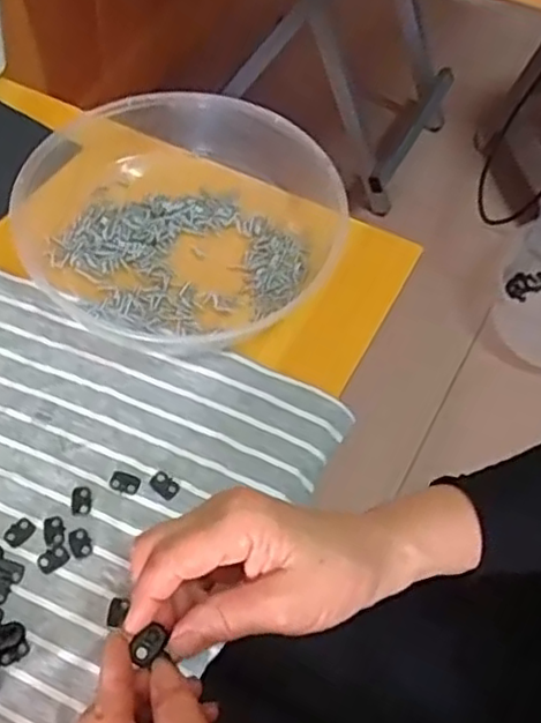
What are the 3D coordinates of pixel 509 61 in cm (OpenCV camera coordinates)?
(37.9, -48.8, 137.6)

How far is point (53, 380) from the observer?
483mm

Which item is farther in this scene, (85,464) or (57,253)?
(57,253)

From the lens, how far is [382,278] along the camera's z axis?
0.606 meters

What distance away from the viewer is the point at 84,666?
0.386 metres

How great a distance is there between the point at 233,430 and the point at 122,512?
89mm

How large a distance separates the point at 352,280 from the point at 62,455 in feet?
0.904

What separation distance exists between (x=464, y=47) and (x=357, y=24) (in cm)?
18.3

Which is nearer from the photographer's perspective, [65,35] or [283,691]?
[283,691]

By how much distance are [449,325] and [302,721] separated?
0.777 meters

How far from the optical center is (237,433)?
18.77 inches

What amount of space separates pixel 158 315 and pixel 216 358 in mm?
53

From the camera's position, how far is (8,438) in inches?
17.94

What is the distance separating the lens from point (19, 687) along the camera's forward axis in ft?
1.232

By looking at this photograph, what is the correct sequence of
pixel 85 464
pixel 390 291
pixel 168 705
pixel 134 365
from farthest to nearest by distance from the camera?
pixel 390 291, pixel 134 365, pixel 85 464, pixel 168 705

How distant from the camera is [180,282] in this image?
538 millimetres

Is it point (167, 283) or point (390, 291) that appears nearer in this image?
point (167, 283)

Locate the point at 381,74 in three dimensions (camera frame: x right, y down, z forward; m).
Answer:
(0.178, -0.492, 1.404)

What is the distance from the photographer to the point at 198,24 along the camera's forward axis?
4.168 feet

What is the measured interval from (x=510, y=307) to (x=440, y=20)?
469mm

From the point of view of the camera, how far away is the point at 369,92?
1.445 metres

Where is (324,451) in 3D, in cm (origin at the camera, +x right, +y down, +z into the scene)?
(3.1, 5.9, 48.3)

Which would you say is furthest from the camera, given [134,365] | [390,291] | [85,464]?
[390,291]
